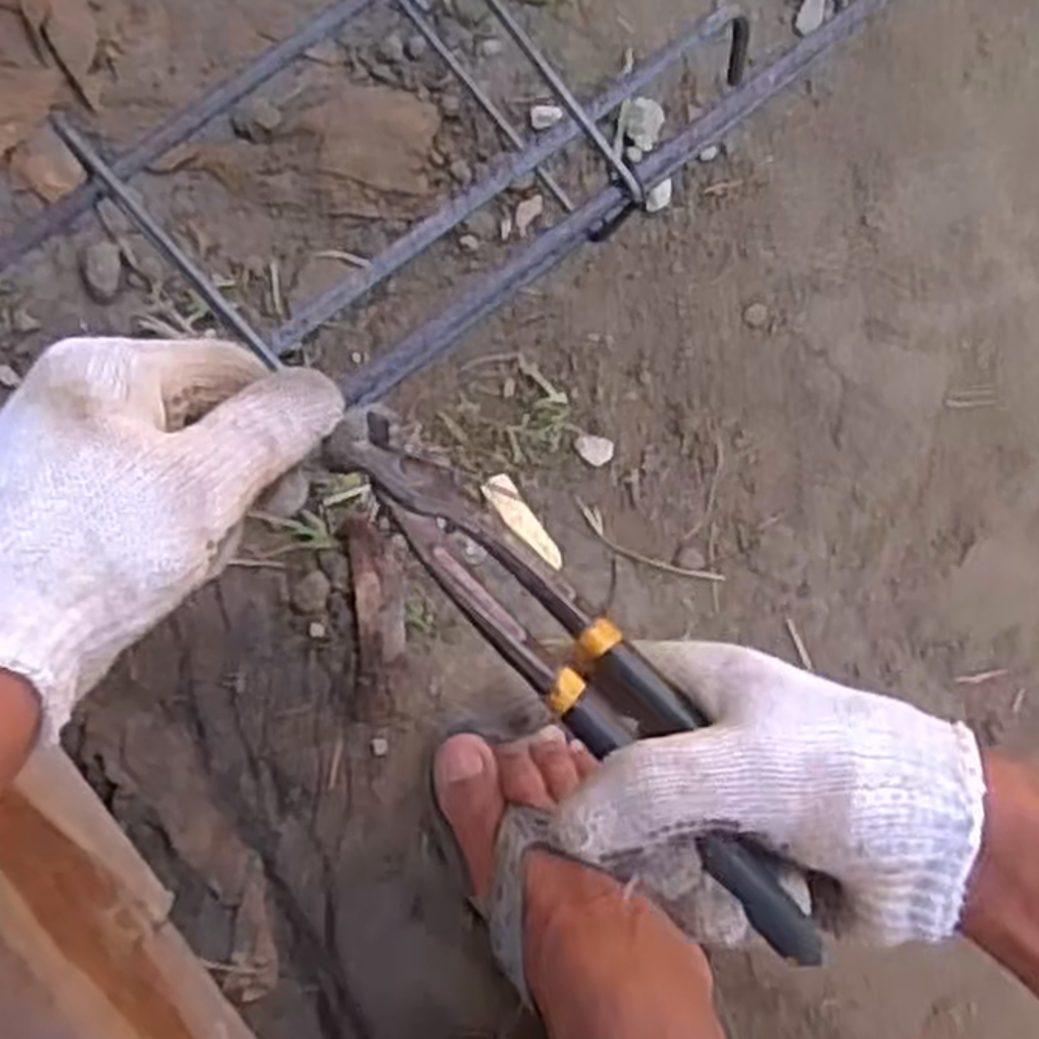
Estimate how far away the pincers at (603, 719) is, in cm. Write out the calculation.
Edge pixels: (341, 422), (822, 938)
True size ≈ 22.8 cm
Size in pixels = √((822 − 341)² + (938 − 422)²) = 705 px
Focal length ≈ 1150 px
Distance = focal length × true size ÷ size in pixels = 1150 × 22.8 ÷ 705 = 37.2 cm
